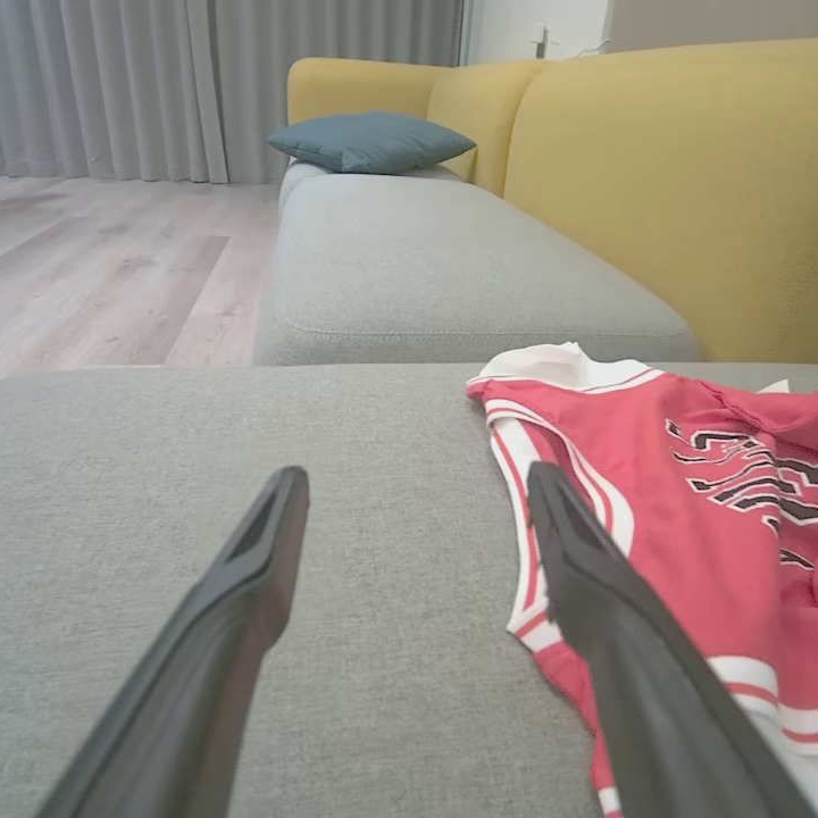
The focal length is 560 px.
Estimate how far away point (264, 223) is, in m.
2.516
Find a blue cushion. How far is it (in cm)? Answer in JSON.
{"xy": [370, 140], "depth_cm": 157.1}
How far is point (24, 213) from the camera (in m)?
2.420
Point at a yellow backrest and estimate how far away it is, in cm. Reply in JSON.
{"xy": [767, 172], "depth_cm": 64.4}
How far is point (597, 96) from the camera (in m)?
1.060
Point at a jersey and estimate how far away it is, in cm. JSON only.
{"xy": [711, 477], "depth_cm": 29.6}
